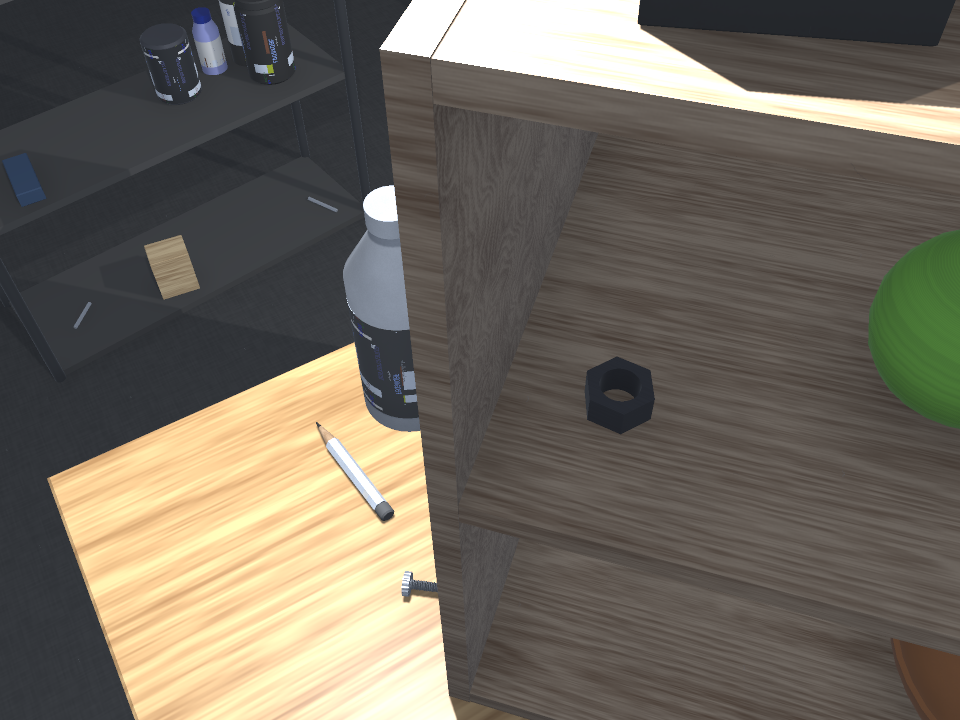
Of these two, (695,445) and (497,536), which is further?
(497,536)

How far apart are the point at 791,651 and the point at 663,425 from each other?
213 mm

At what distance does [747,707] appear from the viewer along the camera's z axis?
49.8 centimetres

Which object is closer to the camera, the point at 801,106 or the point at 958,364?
the point at 801,106

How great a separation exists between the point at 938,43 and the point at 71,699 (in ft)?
4.43

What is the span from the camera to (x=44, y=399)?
5.241ft

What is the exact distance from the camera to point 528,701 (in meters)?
0.50

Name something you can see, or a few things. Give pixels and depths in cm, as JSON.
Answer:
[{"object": "nut", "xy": [623, 380], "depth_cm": 38.7}, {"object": "pencil", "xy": [357, 475], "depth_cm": 59.8}]

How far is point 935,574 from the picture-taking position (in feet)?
1.11

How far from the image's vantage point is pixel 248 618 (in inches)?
21.52

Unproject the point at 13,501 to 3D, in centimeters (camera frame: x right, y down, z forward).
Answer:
(-72.5, 22.0, 146.9)

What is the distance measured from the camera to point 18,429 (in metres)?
1.56

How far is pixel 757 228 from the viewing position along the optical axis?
45.4cm

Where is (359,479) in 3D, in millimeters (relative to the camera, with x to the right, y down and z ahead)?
(-76, 75, 596)

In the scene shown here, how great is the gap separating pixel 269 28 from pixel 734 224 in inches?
49.44

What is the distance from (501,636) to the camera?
1.722 feet

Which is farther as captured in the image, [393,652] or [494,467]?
[393,652]

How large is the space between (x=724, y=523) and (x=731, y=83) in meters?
0.19
